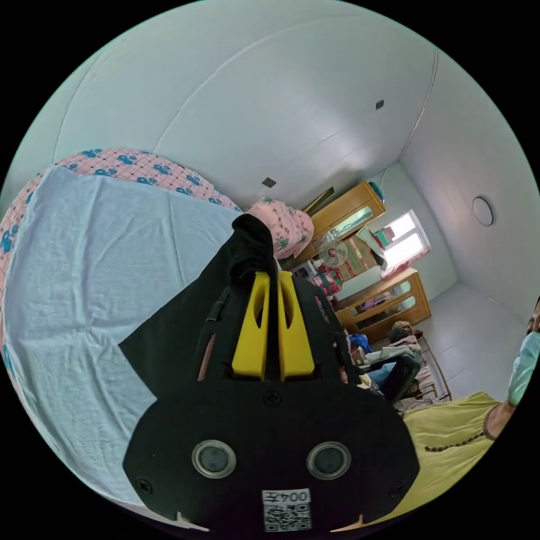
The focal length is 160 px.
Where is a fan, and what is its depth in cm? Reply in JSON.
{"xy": [332, 252], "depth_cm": 238.5}
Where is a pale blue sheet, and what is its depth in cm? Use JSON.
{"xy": [143, 257], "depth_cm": 41.8}
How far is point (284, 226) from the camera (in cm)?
165.5
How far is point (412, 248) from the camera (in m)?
2.582
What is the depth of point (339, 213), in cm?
265.0
